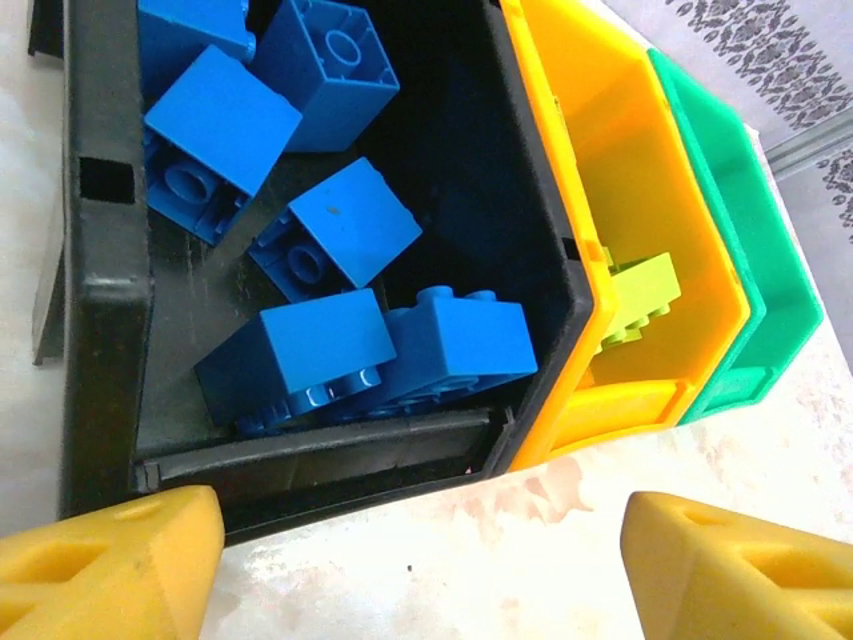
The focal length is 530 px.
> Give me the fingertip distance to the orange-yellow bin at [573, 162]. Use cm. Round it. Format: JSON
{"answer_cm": 11}
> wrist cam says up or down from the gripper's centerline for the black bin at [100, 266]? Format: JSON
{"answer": "up"}
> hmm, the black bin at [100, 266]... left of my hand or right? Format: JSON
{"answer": "left"}
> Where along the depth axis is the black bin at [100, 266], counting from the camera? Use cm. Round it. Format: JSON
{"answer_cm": 7}
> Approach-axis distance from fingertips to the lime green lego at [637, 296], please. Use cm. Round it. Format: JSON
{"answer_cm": 11}
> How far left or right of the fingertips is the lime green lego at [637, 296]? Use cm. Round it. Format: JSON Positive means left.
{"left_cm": -8}
